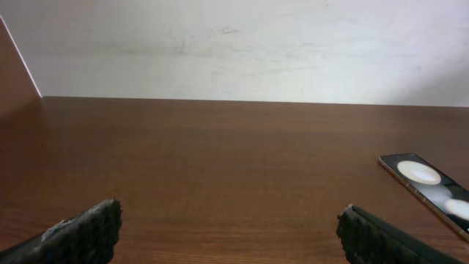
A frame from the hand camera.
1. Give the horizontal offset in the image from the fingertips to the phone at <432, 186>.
From here, 28.5 cm right.
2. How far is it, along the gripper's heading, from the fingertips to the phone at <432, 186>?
Still 20.0 cm.
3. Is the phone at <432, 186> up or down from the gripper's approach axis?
Go down.
